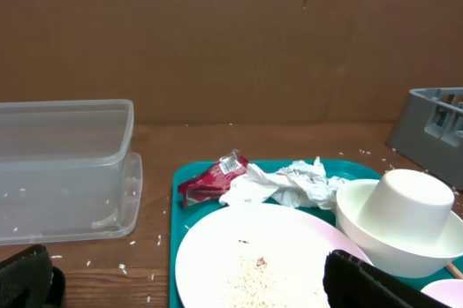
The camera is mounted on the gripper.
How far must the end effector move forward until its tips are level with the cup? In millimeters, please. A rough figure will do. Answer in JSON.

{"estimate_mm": 143}

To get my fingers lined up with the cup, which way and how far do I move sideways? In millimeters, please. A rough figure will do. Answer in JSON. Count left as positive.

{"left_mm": -198}

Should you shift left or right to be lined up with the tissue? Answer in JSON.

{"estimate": "right"}

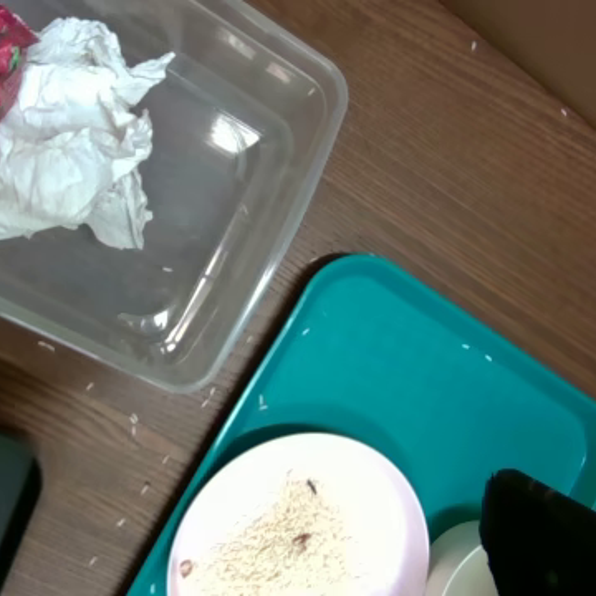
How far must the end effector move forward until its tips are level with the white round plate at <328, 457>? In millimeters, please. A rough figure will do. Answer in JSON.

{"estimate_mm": 219}

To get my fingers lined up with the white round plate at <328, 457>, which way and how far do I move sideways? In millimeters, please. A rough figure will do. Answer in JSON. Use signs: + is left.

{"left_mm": -70}

